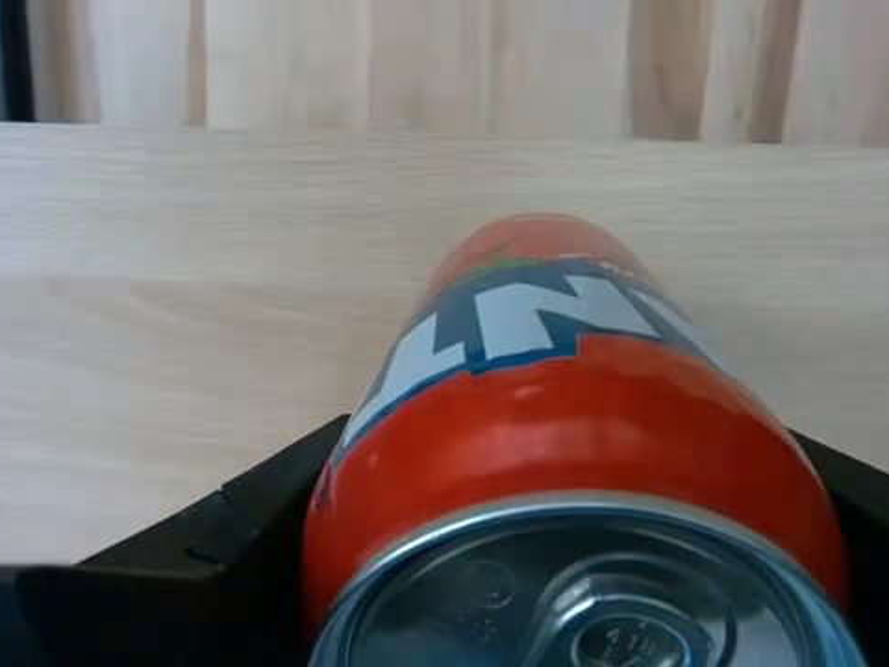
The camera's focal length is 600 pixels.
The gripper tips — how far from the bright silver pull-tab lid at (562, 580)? About 0.051 m.
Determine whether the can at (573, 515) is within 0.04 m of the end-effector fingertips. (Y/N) N.
